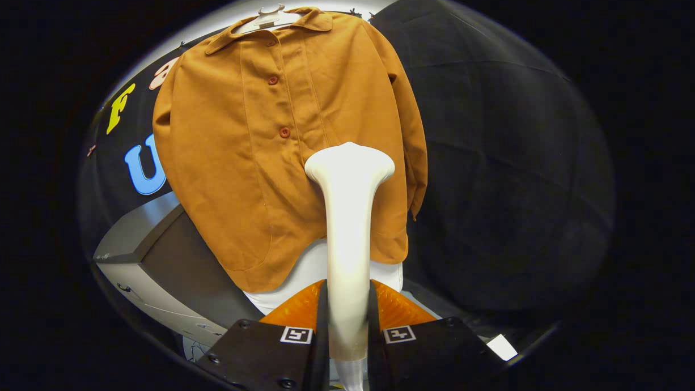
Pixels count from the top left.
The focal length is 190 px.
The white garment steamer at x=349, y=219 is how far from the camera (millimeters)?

The depth is 136 mm.

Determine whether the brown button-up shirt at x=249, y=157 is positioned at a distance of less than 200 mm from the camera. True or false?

False

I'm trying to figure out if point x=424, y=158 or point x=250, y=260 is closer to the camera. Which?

The nearer one is point x=250, y=260.

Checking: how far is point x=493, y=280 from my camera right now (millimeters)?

484 mm or so.

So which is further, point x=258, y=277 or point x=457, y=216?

Point x=457, y=216 lies farther out.

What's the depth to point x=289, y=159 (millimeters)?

Roughly 254 mm from the viewpoint.

